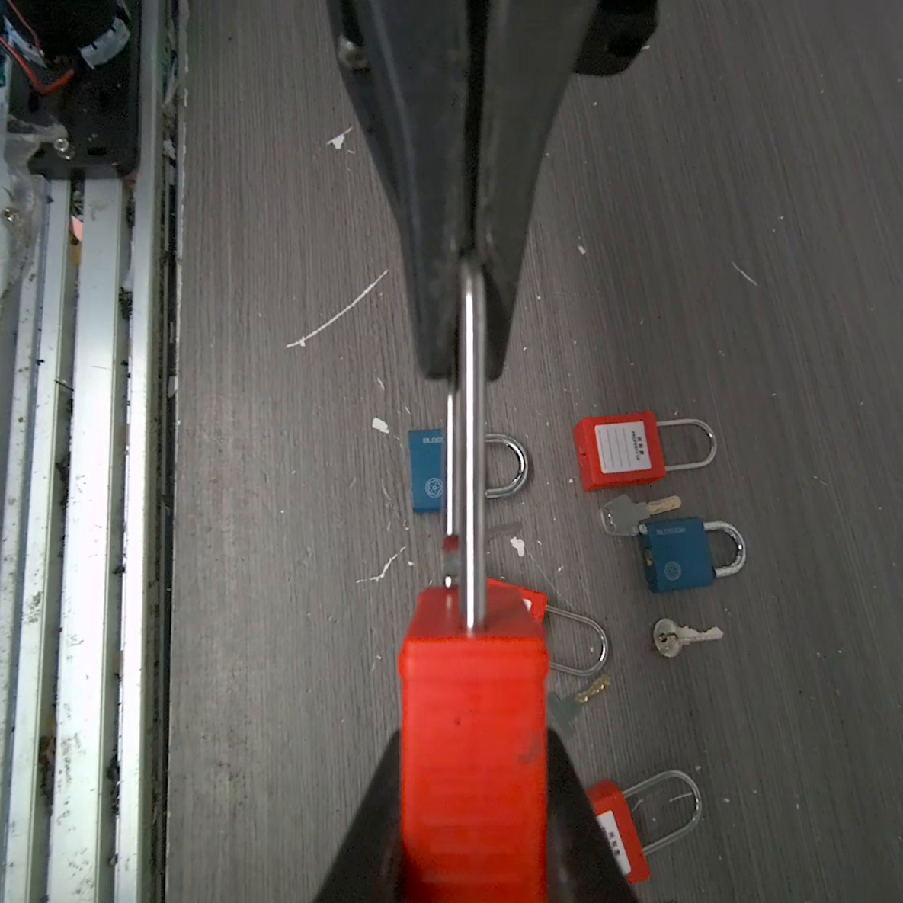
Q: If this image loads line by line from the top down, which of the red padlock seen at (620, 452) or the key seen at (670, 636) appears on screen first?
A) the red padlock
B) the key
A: A) the red padlock
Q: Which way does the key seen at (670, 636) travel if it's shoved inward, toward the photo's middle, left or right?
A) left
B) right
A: A) left
